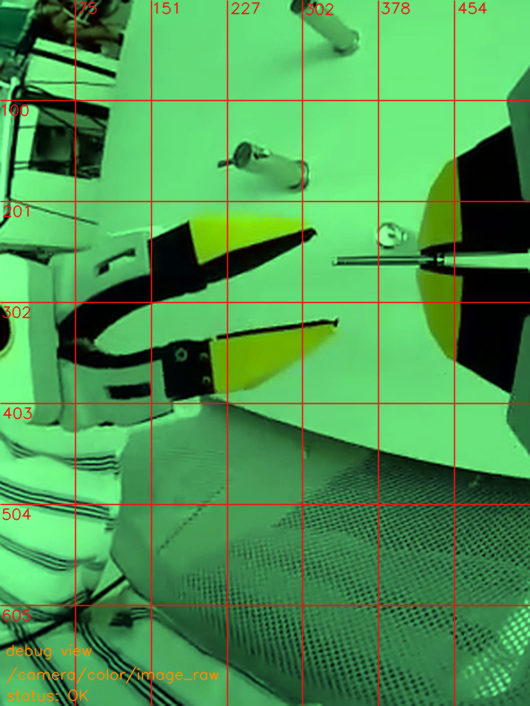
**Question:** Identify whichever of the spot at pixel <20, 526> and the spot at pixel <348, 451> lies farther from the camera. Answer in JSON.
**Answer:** {"estimate": "spot at pixel <348, 451>"}

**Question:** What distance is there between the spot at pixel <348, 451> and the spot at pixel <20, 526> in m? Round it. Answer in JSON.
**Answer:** {"estimate_m": 0.27}

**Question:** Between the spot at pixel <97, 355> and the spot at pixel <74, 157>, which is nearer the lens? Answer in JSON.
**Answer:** {"estimate": "spot at pixel <97, 355>"}

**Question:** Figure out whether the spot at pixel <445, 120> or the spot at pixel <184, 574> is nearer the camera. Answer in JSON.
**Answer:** {"estimate": "spot at pixel <445, 120>"}

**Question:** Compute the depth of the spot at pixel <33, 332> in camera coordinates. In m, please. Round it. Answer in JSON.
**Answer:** {"estimate_m": 0.15}

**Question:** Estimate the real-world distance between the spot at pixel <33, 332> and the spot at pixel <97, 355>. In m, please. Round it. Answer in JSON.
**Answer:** {"estimate_m": 0.03}

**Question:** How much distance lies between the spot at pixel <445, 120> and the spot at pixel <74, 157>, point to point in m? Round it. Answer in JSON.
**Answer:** {"estimate_m": 2.61}

